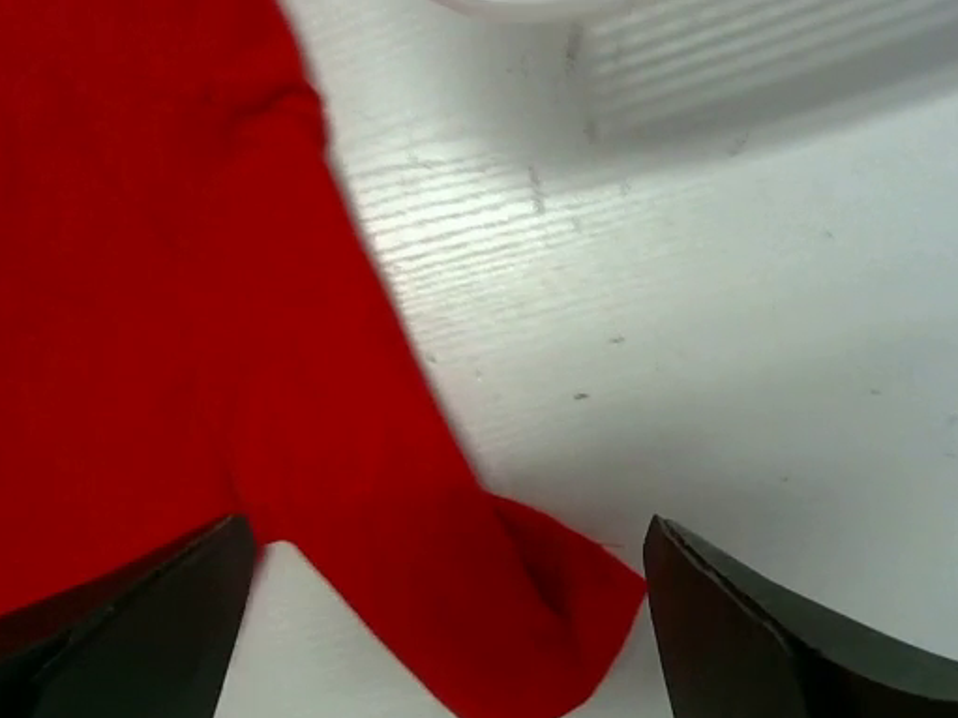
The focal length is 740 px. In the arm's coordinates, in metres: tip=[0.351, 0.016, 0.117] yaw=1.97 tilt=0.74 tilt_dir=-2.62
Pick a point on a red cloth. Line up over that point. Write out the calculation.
Red cloth: pixel (143, 334)
Spot straight below the gripper: (494, 454)
Offset right in the picture ≈ -0.124 m
Offset up in the picture ≈ 0.041 m
Picture right, in the arm's axes = (cos(yaw), sin(yaw)) = (cos(1.97), sin(1.97)) = (-0.389, 0.921)
Picture up, in the arm's axes = (-sin(yaw), cos(yaw)) = (-0.921, -0.389)
Move = offset right · picture right + offset up · picture up = -0.124 · (-0.389, 0.921) + 0.041 · (-0.921, -0.389) = (0.010, -0.130) m
Target = tip + move = (0.351, 0.016) + (0.010, -0.130) = (0.361, -0.114) m
Length of the move = √(0.010² + (-0.130)²) = 0.130 m
Lined up to begin with (within 0.02 m)? 0.130 ≥ 0.02, so no
